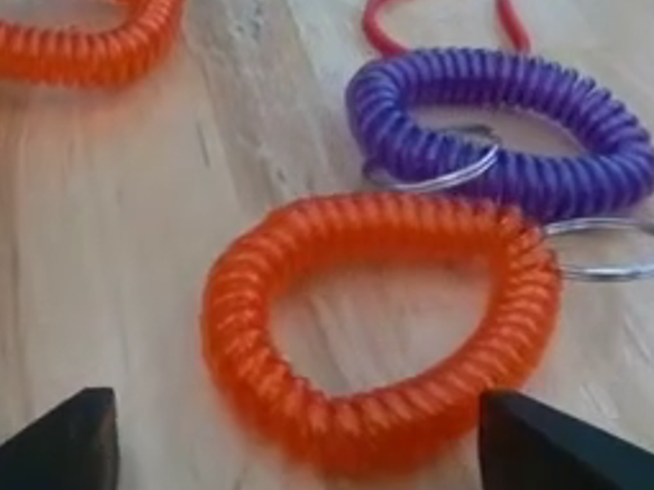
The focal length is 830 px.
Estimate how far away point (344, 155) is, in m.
0.155
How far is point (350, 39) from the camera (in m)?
0.180
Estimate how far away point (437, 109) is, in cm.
16.3
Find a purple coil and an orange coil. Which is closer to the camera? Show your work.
Purple coil: at (560, 188), depth ≈ 14.0 cm
Orange coil: at (373, 432), depth ≈ 10.9 cm
Compare the depths: 10.9 < 14.0
Closer to the camera: orange coil
